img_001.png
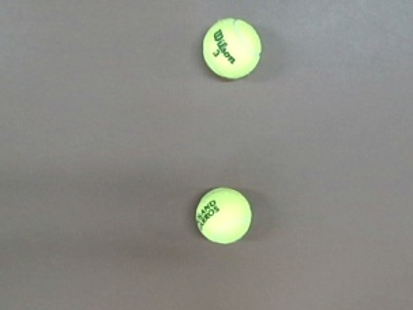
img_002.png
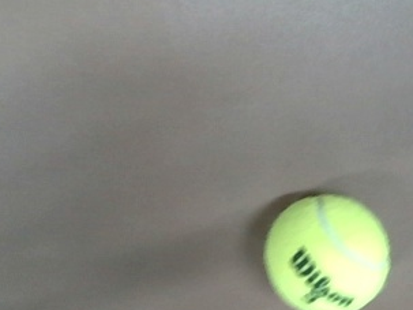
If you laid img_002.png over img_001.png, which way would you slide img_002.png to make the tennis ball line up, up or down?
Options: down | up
up
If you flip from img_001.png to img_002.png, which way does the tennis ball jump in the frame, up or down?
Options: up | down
down
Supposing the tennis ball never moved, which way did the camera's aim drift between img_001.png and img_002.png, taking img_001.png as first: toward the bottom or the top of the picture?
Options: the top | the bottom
the top
